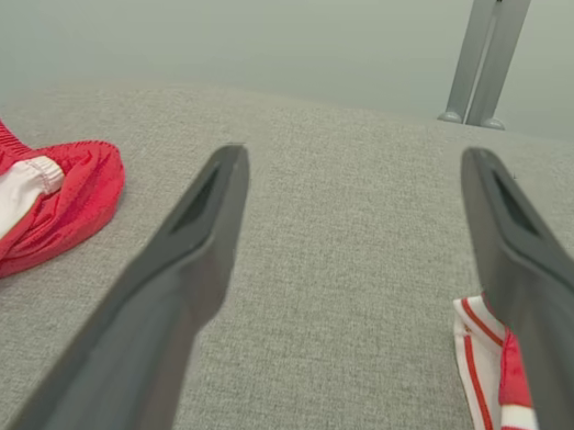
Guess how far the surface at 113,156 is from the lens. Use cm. 34.7 cm
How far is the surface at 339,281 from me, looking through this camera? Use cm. 30.0 cm
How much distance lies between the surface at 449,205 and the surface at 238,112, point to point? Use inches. 7.8 in
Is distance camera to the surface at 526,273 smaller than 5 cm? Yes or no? no
